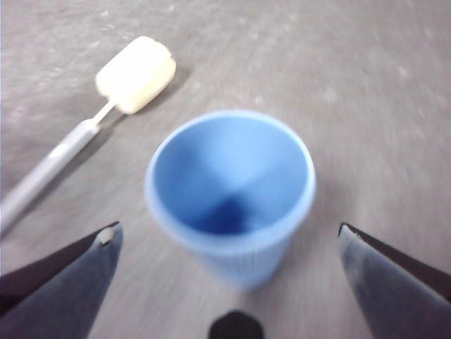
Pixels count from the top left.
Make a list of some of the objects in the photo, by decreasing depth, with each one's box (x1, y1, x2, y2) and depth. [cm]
white sponge brush: [95, 36, 176, 114]; 31.1 cm
blue plastic cup: [144, 109, 316, 288]; 21.7 cm

